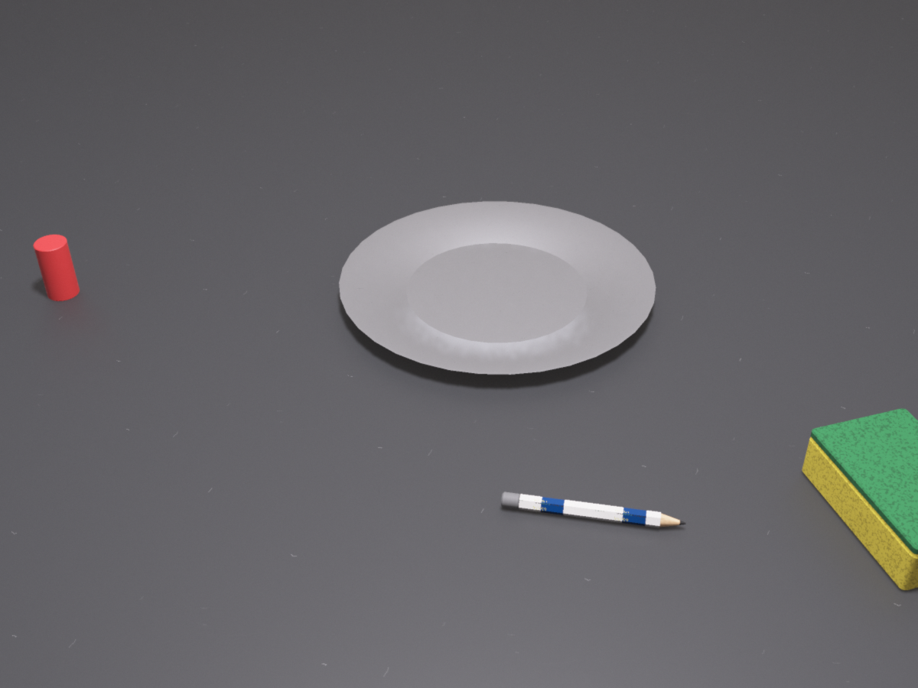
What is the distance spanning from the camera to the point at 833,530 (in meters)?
0.687

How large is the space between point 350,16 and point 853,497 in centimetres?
103.4

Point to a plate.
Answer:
(497, 287)

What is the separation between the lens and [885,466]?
679 mm

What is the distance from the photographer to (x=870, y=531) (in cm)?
66.3

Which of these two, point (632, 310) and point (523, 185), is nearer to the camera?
point (632, 310)

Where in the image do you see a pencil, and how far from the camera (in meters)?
[587,511], 0.690 meters

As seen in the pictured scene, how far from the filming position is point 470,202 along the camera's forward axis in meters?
1.004

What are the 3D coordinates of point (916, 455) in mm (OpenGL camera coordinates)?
(294, -72, -686)

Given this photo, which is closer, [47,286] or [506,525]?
[506,525]

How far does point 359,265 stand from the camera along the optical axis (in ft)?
3.017

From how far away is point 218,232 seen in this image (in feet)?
3.263

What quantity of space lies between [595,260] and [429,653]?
42.9cm

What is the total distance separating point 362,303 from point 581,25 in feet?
2.350

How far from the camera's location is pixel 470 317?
874 millimetres

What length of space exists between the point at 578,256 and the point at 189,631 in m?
0.479

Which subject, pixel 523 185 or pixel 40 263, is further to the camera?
pixel 523 185

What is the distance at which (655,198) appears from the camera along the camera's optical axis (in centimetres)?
104.1

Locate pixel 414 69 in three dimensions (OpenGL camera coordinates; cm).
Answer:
(-5.5, 33.5, -130.6)
